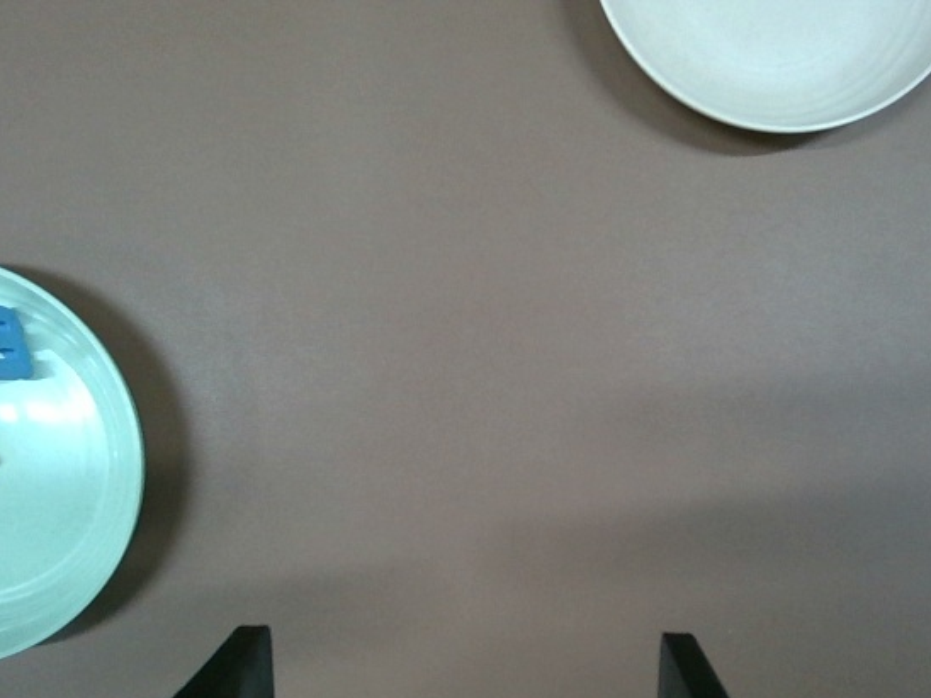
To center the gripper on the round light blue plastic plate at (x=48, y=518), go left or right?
Confirmed: left.

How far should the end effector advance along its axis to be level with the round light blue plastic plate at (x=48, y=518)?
Estimated 16.9 centimeters.

